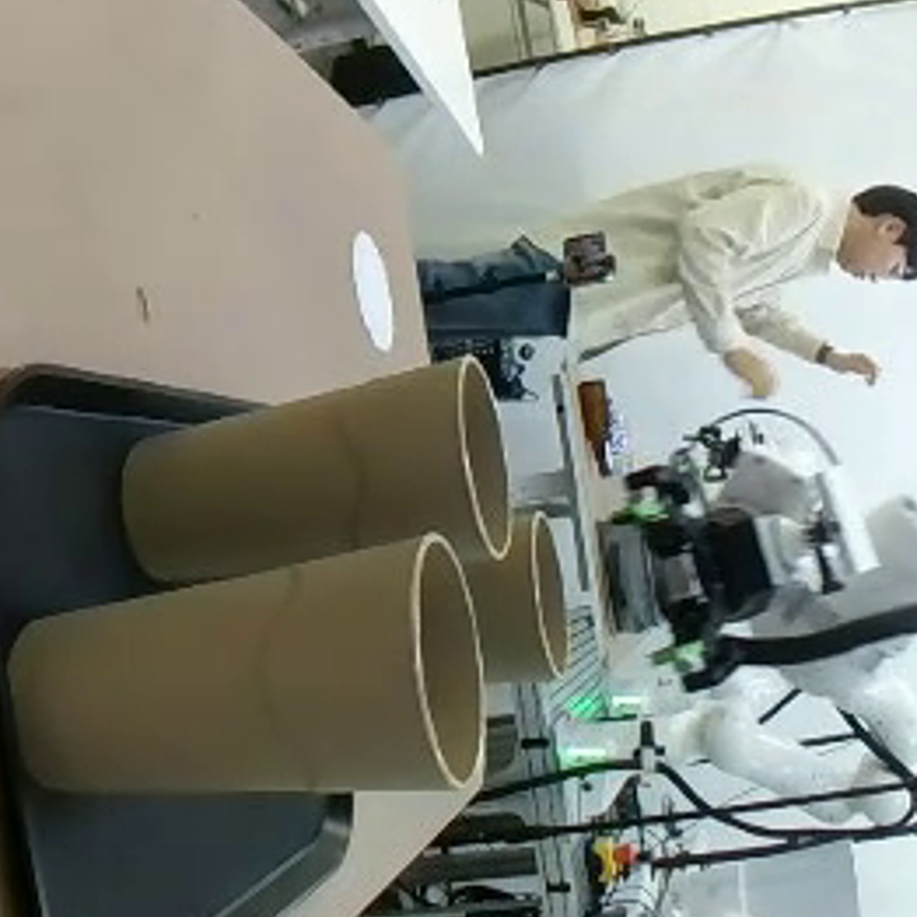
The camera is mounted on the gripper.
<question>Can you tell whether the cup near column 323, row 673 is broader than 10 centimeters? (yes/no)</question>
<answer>No.</answer>
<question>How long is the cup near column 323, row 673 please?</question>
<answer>Approximately 16.8 centimeters.</answer>
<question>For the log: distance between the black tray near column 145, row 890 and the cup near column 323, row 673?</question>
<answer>Approximately 18.6 centimeters.</answer>
